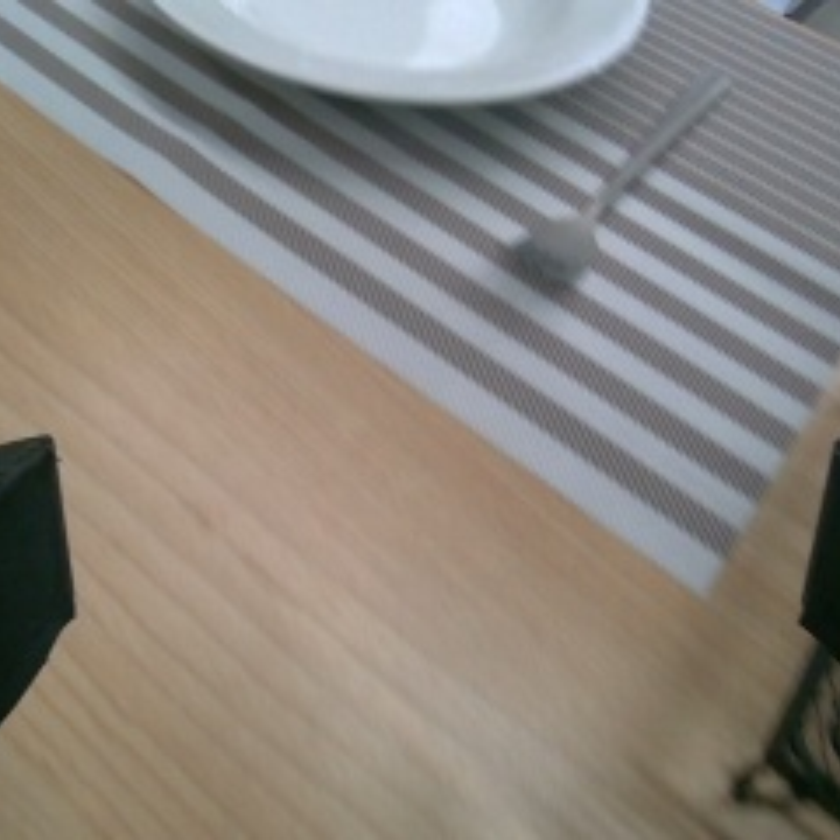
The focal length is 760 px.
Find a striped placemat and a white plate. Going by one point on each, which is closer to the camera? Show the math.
Striped placemat: pixel (638, 379), depth ≈ 24.1 cm
White plate: pixel (435, 43), depth ≈ 31.9 cm
Depths: 24.1 < 31.9
Answer: striped placemat
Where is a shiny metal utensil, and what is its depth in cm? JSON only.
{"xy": [554, 250], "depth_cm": 26.5}
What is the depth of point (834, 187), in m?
0.304
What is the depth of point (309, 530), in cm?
20.3
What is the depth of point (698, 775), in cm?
18.1
